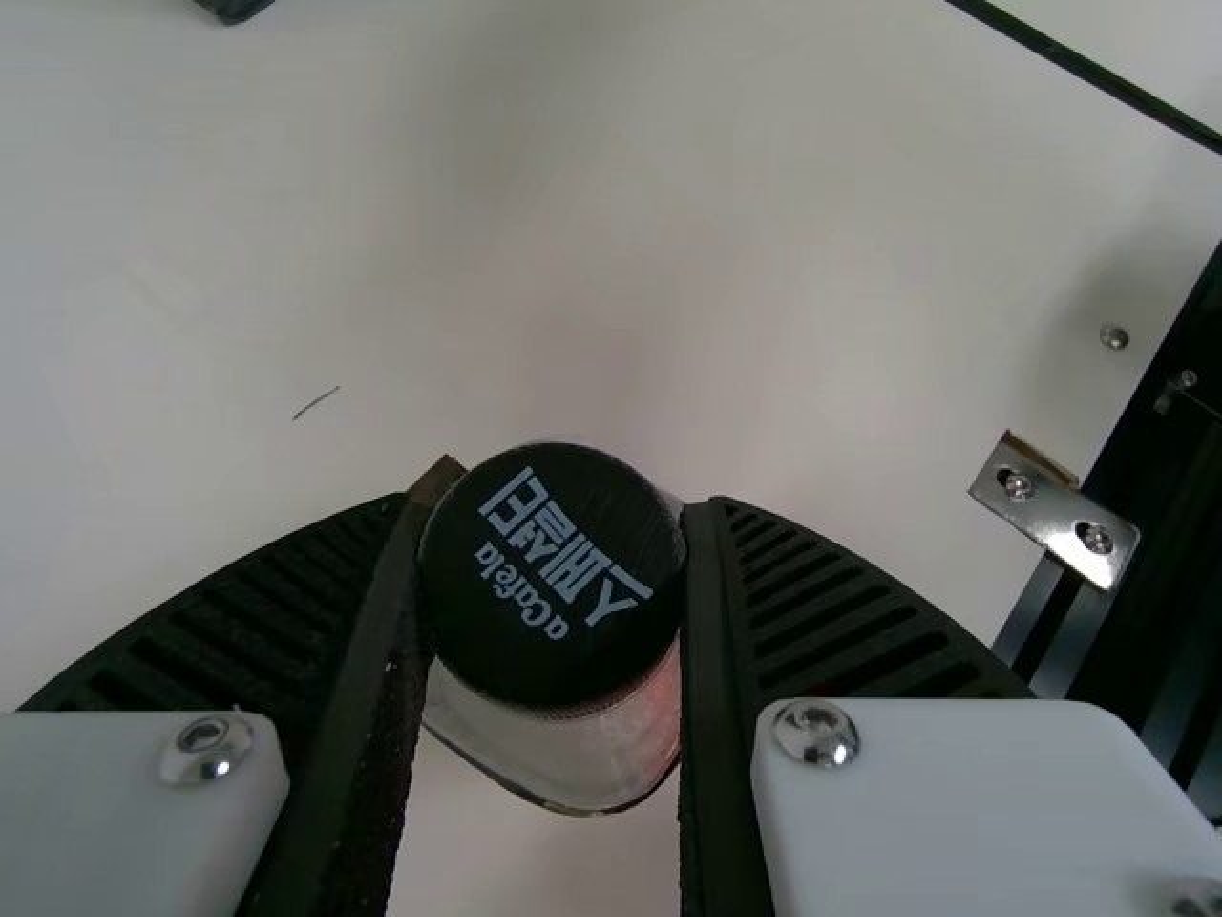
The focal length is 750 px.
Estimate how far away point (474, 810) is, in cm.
26.3
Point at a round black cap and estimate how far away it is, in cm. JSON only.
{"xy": [554, 553], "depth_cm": 10.9}
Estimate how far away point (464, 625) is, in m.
0.11
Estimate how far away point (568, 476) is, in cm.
11.4
